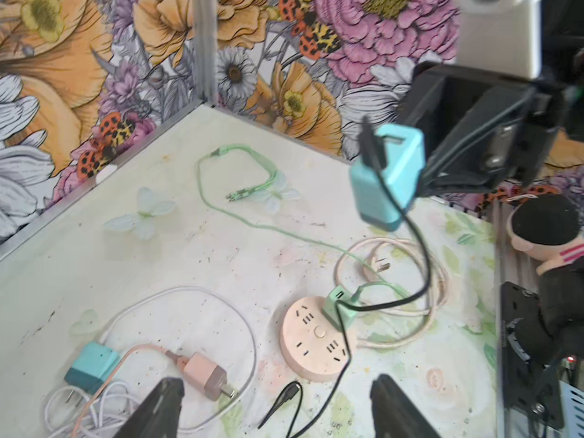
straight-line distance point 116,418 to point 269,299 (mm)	230
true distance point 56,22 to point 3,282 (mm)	356
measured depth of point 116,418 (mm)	353
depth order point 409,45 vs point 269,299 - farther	point 409,45
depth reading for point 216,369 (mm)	364
